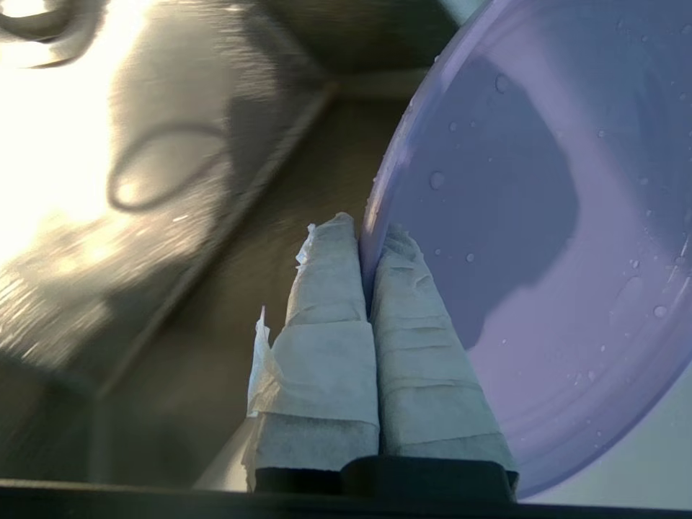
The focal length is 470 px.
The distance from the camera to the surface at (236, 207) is 0.439 m.
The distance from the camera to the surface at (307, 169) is 0.379 m.
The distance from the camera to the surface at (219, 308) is 0.367 m.
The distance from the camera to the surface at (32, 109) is 0.351 m.
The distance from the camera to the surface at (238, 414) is 0.279 m.
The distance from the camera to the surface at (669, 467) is 0.293 m.
